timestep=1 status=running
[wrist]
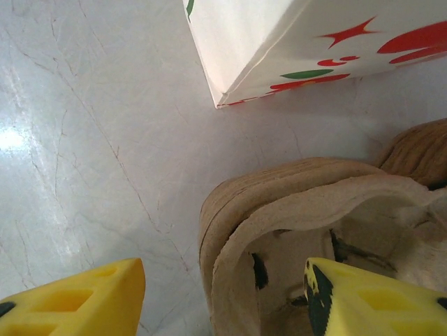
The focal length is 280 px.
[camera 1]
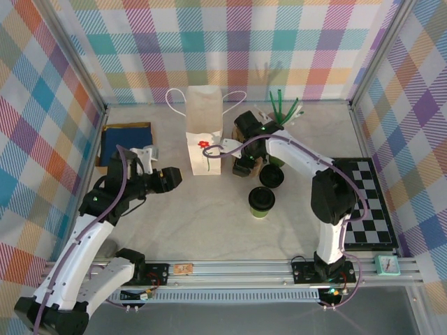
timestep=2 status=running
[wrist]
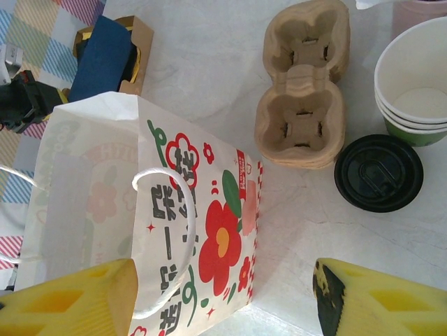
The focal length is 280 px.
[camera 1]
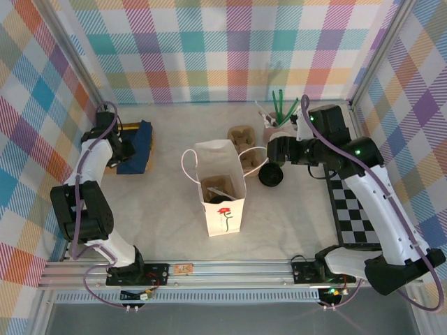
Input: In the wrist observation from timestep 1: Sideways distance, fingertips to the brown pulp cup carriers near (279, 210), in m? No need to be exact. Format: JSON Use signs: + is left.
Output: {"left_m": -0.02}
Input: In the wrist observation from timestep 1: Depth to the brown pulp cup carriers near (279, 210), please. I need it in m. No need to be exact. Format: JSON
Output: {"estimate_m": 0.10}
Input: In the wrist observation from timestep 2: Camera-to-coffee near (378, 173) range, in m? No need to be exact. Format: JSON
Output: {"estimate_m": 0.33}
